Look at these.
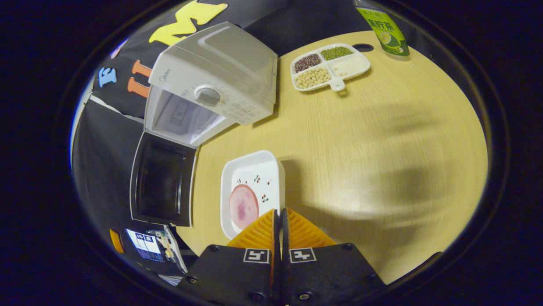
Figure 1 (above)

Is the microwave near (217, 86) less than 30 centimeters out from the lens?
Yes
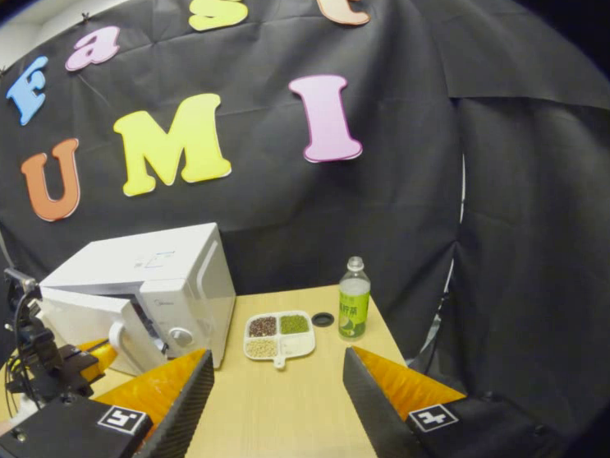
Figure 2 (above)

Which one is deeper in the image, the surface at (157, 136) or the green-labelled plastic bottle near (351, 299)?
The surface at (157, 136)
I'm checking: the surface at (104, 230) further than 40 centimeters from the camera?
Yes
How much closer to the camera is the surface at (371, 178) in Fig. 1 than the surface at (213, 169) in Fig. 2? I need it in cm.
59.8 centimeters
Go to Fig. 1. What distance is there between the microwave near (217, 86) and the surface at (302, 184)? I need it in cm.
About 21.3 centimeters
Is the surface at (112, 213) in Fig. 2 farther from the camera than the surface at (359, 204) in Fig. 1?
Yes
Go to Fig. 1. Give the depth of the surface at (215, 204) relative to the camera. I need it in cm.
About 32.1 centimeters
